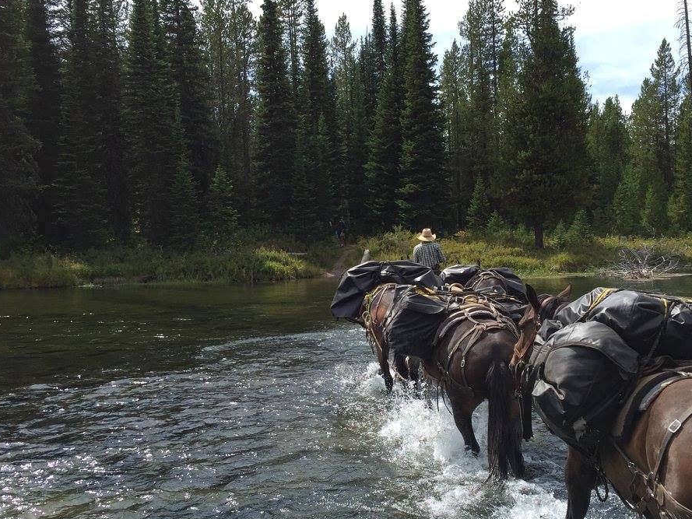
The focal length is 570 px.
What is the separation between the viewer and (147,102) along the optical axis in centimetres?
4140

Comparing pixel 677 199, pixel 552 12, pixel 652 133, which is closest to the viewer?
pixel 552 12

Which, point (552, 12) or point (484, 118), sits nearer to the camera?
point (552, 12)

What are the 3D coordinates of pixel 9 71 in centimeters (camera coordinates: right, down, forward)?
(-2150, -1206, 3775)

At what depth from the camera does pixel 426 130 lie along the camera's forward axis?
44.8m

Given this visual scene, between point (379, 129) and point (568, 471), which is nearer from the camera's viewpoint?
point (568, 471)

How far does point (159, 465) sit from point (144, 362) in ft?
19.4

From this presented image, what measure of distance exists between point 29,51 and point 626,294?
155 feet

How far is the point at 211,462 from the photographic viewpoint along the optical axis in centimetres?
658

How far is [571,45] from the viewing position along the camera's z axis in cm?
3616

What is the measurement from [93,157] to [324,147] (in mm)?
17388

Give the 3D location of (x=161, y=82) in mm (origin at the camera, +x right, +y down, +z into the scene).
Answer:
(-13355, -12881, 42264)

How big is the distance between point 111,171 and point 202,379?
37940 mm

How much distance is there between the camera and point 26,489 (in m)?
5.94

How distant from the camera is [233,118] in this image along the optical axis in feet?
184

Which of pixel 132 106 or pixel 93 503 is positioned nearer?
pixel 93 503

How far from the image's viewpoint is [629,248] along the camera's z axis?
31979mm

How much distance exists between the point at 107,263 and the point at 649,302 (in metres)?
35.5

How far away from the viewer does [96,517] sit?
534 centimetres

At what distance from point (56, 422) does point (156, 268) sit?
27.4 meters

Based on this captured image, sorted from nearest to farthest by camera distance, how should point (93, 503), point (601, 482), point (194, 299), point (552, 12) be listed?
point (601, 482), point (93, 503), point (194, 299), point (552, 12)

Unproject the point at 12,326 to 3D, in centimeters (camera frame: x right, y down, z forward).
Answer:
(-970, 196, 1707)

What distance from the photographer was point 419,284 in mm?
8298
